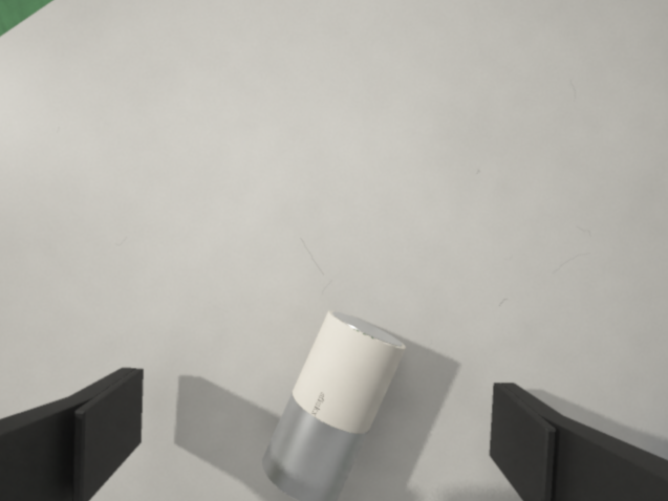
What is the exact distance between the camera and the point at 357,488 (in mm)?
144

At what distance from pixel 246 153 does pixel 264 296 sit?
4.8 centimetres

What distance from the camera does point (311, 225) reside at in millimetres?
143

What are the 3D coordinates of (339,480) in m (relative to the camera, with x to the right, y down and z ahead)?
(0.001, 0.066, 0.121)

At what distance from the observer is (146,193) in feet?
0.46

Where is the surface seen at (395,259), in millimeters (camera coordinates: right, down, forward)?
(21, 3, 144)

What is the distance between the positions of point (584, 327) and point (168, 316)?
14.1 cm

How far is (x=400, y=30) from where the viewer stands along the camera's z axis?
0.470 feet

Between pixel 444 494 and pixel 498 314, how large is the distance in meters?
0.06

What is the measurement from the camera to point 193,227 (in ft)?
0.47

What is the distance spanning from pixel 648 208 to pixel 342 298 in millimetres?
109

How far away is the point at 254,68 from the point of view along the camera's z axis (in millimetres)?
142

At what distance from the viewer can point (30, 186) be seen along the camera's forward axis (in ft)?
0.46

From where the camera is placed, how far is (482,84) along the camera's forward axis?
0.14 metres
